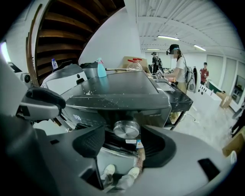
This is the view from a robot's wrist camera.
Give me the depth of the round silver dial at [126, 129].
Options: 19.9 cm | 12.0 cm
12.0 cm
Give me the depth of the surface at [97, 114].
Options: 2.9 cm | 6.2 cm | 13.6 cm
13.6 cm
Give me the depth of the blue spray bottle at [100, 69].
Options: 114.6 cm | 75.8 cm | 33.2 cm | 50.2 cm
50.2 cm
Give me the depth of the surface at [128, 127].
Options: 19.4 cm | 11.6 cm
11.6 cm
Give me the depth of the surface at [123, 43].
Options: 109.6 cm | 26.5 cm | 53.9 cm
109.6 cm
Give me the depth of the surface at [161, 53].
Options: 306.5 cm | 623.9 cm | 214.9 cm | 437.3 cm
437.3 cm
